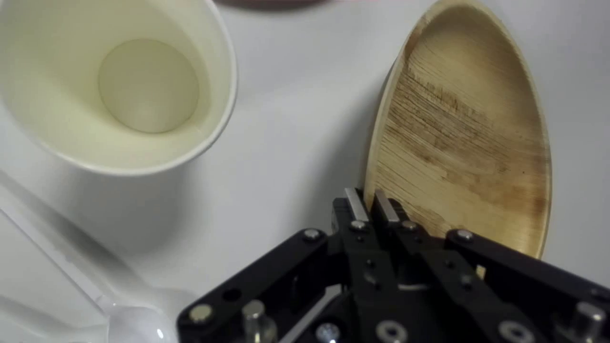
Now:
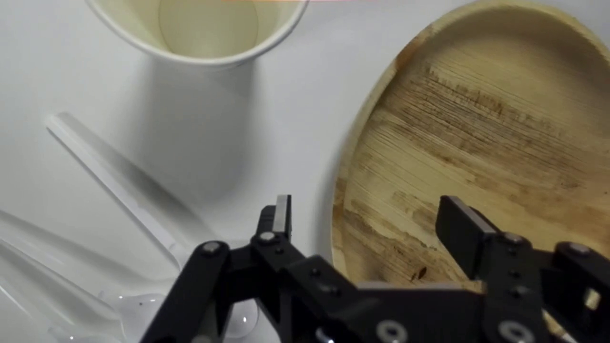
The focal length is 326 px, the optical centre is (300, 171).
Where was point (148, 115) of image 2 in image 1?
[83, 170]
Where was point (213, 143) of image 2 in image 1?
[148, 198]
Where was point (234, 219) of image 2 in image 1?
[166, 269]
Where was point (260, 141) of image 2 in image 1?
[196, 197]
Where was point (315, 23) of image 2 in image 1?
[256, 91]
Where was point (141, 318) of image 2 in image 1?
out of view
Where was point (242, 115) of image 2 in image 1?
[179, 173]
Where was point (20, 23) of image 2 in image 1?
out of view
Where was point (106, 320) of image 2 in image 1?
out of view
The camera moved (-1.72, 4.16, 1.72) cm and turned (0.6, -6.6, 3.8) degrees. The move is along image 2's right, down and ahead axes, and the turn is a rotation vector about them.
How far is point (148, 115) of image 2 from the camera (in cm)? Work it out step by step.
Same point in image 1: (83, 170)
Lens distortion: small
With the camera's turn undone = (83, 170) rotated by (-0.6, 6.6, -3.8) degrees = (134, 186)
Parallax in y = 186 − 115 = 71 px
Pixels from centre = 186 − 171 = 15 px
Depth = (focal length × move down − pixels from centre × move ahead) / parallax = (326 × 4.16 − 15 × 1.72) / 71 = (1356.16 − 25.8) / 71 = 1330.36 / 71 = 18.7 cm
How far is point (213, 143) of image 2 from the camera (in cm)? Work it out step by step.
Same point in image 1: (148, 198)
Lens distortion: small
With the camera's turn undone = (148, 198) rotated by (-0.6, 6.6, -3.8) degrees = (194, 209)
Parallax in y = 209 − 143 = 66 px
Pixels from centre = 209 − 171 = 38 px
Depth = (focal length × move down − pixels from centre × move ahead) / parallax = (326 × 4.16 − 38 × 1.72) / 66 = (1356.16 − 65.36) / 66 = 1290.8 / 66 = 19.6 cm
